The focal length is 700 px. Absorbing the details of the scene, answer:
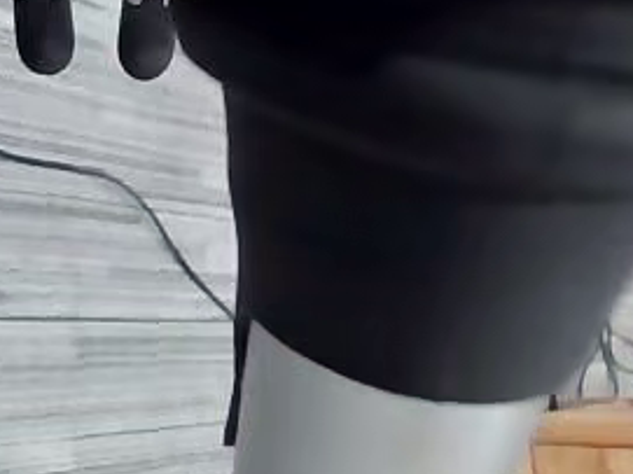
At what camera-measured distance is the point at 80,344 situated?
685mm

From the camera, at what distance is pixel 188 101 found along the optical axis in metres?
0.830

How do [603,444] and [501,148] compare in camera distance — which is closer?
[501,148]

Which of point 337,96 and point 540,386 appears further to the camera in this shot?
point 540,386

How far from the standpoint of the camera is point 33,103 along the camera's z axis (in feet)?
2.207

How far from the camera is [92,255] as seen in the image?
70.7 cm

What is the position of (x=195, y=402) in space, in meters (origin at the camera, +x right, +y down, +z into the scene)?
(-0.135, 0.180, 0.785)

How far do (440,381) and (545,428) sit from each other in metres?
1.100

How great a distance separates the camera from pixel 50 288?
66.5 cm

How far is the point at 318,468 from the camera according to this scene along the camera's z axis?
0.087m

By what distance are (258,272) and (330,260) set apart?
0.038 ft

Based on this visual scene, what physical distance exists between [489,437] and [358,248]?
0.028 meters

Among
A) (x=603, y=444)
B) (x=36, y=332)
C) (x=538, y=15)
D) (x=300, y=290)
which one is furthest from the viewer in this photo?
(x=603, y=444)

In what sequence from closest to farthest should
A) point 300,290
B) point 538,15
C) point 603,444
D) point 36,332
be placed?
point 538,15, point 300,290, point 36,332, point 603,444

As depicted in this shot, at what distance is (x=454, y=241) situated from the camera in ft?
0.229

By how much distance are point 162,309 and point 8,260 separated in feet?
0.615

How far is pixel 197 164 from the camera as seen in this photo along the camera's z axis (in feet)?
2.724

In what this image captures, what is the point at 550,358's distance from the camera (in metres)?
0.082

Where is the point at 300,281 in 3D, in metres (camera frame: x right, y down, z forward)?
(-0.002, 0.005, 0.079)

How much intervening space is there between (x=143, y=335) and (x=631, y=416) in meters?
0.651

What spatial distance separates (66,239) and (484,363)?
664 mm

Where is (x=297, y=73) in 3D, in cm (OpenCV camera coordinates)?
(-0.2, -1.4, 6.1)

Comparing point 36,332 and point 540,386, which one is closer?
point 540,386
